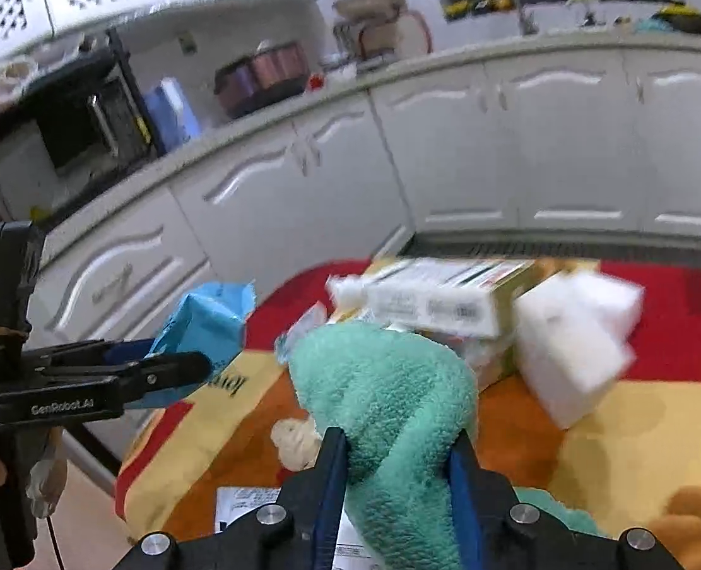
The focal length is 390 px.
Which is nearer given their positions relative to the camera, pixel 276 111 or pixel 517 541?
pixel 517 541

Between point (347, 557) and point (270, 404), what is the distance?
182 millimetres

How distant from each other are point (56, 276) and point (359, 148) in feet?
3.431

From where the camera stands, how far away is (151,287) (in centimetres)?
75.1

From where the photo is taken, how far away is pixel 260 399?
0.335m

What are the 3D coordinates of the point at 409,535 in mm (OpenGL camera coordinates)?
(15, -68, -90)

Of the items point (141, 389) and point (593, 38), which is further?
point (593, 38)

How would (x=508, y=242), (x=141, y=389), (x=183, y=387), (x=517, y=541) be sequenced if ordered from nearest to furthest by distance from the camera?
(x=517, y=541), (x=141, y=389), (x=183, y=387), (x=508, y=242)

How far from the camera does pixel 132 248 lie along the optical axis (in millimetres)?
716

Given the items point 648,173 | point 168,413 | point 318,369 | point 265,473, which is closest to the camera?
point 318,369

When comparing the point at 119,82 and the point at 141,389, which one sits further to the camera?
the point at 119,82

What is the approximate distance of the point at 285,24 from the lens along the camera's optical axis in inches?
61.59

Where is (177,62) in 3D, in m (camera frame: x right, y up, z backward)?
(-0.650, 0.846, -1.175)

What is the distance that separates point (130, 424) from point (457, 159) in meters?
1.306

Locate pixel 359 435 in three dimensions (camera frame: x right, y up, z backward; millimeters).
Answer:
(2, -44, -108)

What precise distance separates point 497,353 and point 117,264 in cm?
74.0

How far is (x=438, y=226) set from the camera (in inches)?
61.27

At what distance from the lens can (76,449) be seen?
51.3 centimetres

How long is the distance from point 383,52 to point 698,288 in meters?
1.843

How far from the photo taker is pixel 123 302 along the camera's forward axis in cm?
69.8

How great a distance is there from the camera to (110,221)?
67.1cm

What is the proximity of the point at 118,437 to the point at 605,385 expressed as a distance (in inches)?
34.08

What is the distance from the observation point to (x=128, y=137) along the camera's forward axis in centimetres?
75.8
